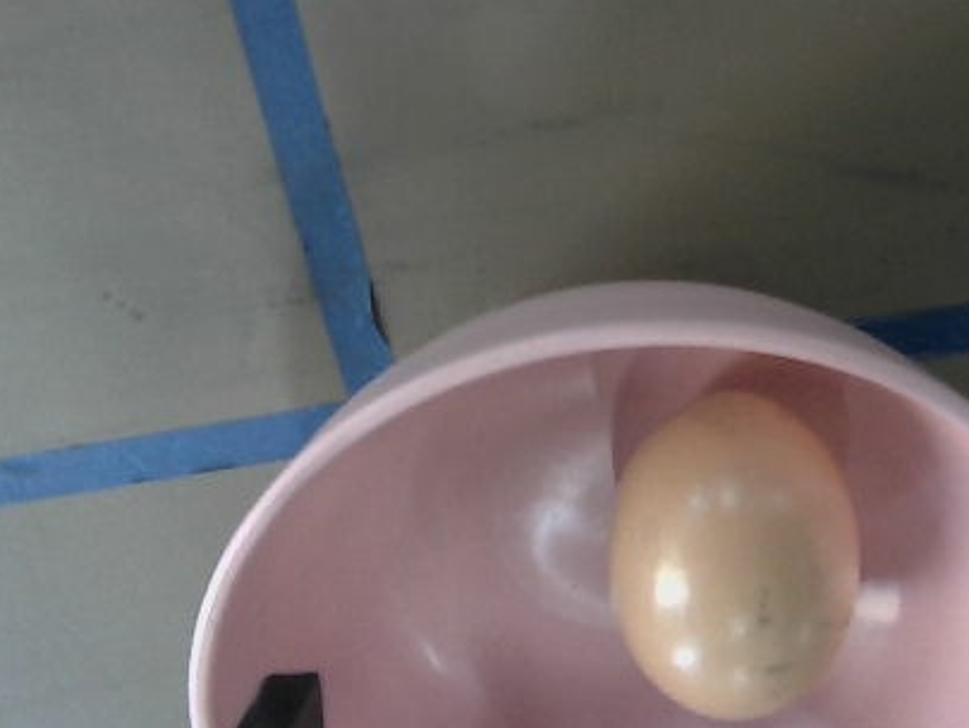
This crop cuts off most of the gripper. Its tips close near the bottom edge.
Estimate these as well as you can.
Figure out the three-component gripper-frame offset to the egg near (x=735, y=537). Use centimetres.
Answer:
Estimate: 1.4 centimeters right, 1.8 centimeters up and 2.0 centimeters forward.
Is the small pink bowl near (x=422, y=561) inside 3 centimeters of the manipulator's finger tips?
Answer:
nope
